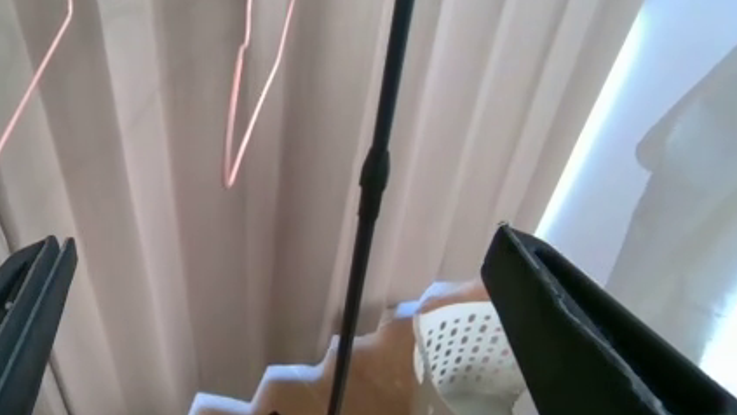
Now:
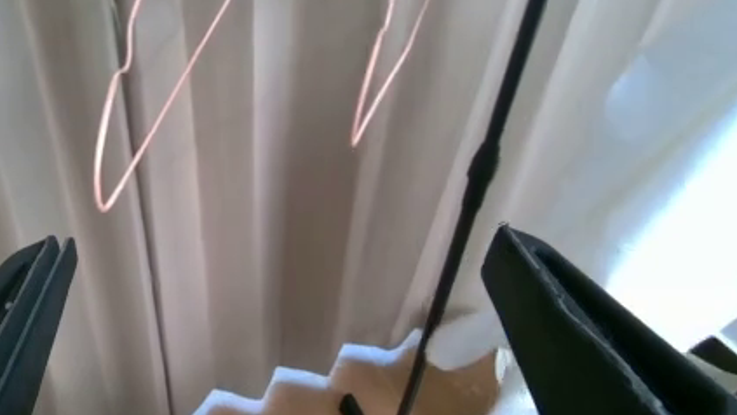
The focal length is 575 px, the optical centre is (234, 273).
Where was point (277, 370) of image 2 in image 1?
[197, 397]
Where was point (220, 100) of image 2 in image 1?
[83, 126]
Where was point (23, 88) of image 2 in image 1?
out of view
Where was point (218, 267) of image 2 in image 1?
[114, 305]
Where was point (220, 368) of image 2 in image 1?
[131, 403]
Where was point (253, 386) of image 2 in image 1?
out of view
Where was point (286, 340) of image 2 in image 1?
[202, 364]
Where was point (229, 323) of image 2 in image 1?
[135, 361]
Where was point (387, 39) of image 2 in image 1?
[259, 42]
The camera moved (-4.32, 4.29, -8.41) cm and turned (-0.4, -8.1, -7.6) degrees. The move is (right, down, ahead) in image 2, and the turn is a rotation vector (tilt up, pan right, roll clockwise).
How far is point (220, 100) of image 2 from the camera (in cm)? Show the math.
Same point in image 1: (83, 126)
Lens distortion: small
Without the rotation = (83, 126) rotated by (0.4, 8.1, 7.6) degrees = (187, 112)
Shift in x = 187 - 220 = -33 px
Pixels from centre = 187 - 234 = -47 px
Depth = (focal length * move right - pixels from centre * move ahead) / shift = (575 * (-4.32) - (-47) * (-8.41)) / (-33) = (-2484 - 395.27) / (-33) = -2879.27 / (-33) = 87.3 cm
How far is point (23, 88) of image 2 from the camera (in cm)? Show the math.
Same point in image 1: out of view, so can't triangulate
Estimated depth: about 77.9 cm
